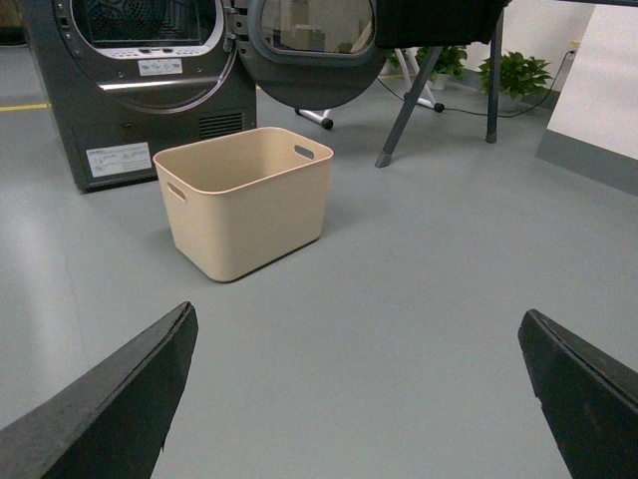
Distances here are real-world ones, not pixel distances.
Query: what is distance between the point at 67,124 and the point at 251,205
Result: They're about 66.1 centimetres apart.
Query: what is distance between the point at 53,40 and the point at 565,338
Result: They're about 131.1 centimetres apart.
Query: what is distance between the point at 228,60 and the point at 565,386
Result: They're about 138.3 centimetres apart.
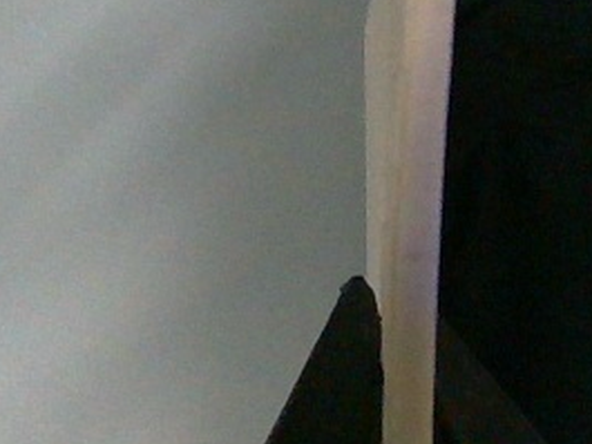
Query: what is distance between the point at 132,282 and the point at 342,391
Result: They're about 25.8 centimetres apart.
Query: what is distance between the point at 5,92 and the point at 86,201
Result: They're about 5.2 centimetres apart.
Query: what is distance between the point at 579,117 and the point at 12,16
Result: They're about 21.0 centimetres apart.
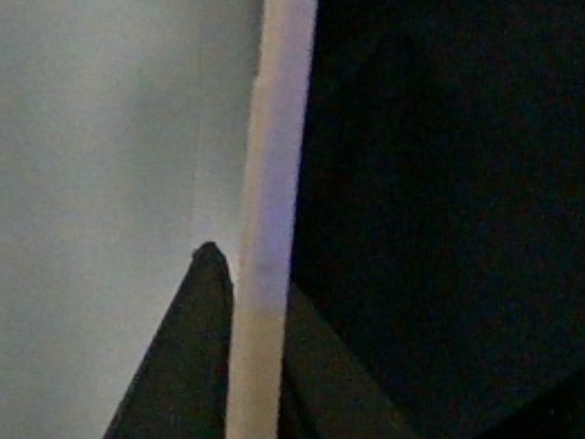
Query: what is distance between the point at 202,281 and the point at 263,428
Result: They're about 1.5 centimetres apart.
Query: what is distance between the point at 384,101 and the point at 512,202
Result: They're about 3.9 centimetres apart.
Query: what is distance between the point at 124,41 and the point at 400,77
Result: They're about 9.5 centimetres apart.
